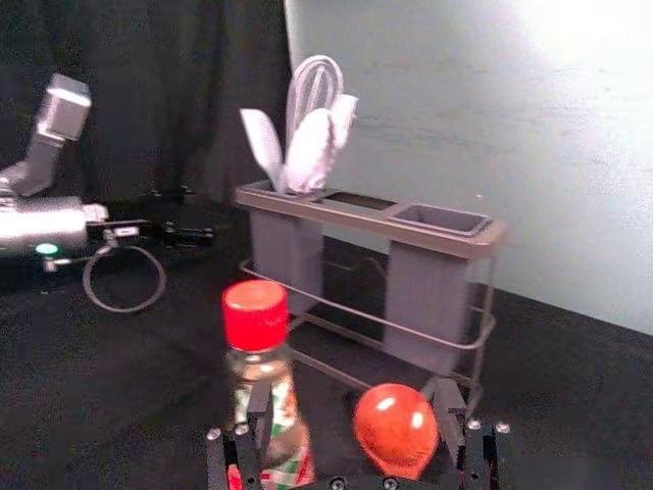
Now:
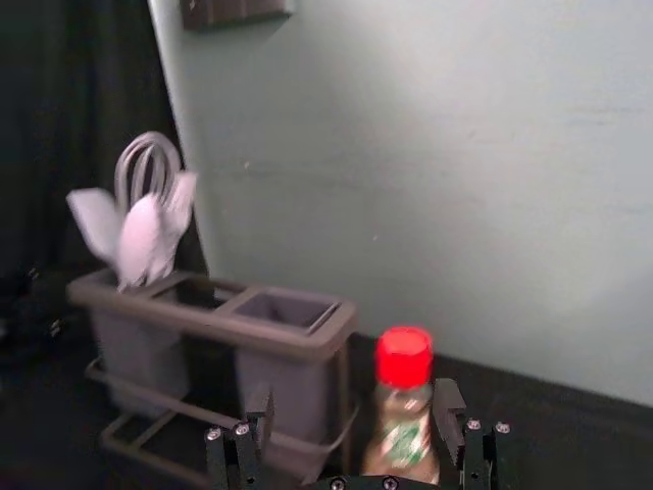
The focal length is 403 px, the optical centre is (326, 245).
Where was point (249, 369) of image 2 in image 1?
[401, 268]
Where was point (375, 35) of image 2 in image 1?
out of view
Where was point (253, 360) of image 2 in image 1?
[407, 261]
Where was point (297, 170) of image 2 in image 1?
[405, 124]
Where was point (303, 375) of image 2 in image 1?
[457, 275]
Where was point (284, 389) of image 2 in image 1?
[434, 289]
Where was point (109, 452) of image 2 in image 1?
hidden
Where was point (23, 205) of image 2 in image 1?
[157, 140]
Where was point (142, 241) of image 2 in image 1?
[313, 148]
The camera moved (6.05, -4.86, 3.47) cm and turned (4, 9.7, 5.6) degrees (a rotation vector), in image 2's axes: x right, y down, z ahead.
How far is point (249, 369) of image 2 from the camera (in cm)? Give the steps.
Same point in image 1: (401, 268)
Lens distortion: small
Without the rotation = (401, 268) rotated by (-4, -9.7, -5.6) degrees = (335, 292)
Parallax in x = 335 - 249 = 86 px
Pixels from centre = 335 - 326 = 9 px
Depth = (focal length * move right - pixels from centre * move ahead) / parallax = (403 * 6.05 - 9 * 3.47) / 86 = (2438.15 - 31.23) / 86 = 2406.92 / 86 = 28.0 cm
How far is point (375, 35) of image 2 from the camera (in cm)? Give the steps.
Same point in image 1: out of view, so can't triangulate
Depth ~ 70.2 cm
